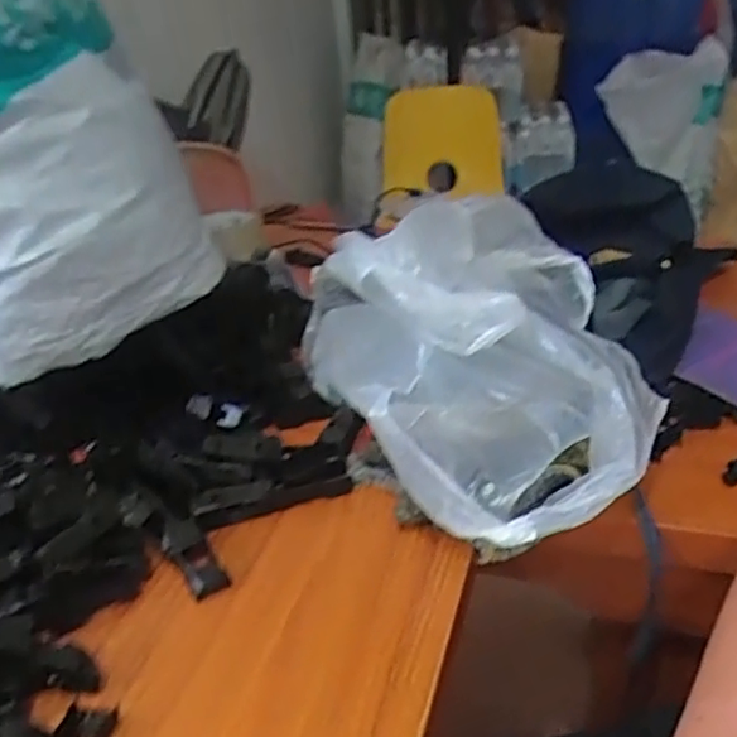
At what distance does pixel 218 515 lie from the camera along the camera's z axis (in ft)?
1.61

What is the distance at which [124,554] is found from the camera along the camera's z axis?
0.46m

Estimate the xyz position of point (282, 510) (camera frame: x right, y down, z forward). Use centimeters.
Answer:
(-5.7, 9.4, 50.1)

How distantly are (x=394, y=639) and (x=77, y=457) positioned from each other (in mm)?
286

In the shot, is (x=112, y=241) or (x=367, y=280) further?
(x=112, y=241)

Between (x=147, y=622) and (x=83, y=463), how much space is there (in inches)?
5.55

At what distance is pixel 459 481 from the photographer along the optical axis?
17.74 inches

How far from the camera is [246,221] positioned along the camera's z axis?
94.3cm

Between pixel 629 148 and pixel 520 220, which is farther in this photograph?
pixel 629 148

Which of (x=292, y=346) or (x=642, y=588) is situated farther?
(x=292, y=346)

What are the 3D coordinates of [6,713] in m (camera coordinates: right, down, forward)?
(-0.176, 0.168, 0.369)

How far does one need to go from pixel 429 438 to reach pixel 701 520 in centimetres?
18.3

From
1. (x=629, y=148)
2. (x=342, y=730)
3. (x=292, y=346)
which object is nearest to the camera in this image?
(x=342, y=730)

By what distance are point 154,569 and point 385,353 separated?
0.20 m

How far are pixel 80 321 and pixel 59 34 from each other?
0.19 m

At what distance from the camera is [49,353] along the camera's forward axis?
1.724 ft

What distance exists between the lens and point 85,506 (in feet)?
1.57

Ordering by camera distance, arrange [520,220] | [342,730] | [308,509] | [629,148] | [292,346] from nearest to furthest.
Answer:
[342,730], [308,509], [520,220], [292,346], [629,148]

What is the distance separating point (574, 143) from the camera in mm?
2752

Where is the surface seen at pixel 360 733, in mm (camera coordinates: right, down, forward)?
(-4, 176, 365)

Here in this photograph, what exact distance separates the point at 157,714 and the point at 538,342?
0.31 m

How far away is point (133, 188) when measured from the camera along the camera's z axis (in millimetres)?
547

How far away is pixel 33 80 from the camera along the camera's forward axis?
1.636ft
